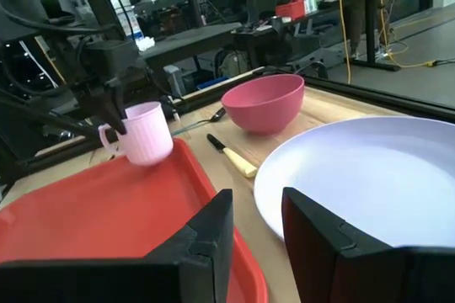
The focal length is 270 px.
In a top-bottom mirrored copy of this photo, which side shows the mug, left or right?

left

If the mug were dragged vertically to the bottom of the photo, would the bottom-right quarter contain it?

no

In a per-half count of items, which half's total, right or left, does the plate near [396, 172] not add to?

left

